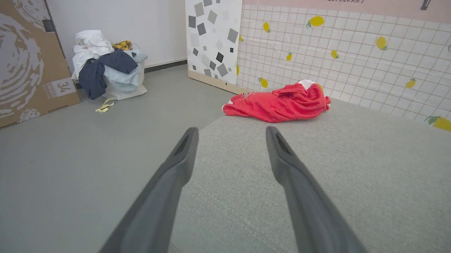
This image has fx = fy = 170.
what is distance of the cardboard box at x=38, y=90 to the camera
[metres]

1.001

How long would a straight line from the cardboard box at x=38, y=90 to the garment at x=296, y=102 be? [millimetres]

1454

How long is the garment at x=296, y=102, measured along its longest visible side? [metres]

0.214

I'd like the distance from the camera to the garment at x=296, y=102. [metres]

0.388

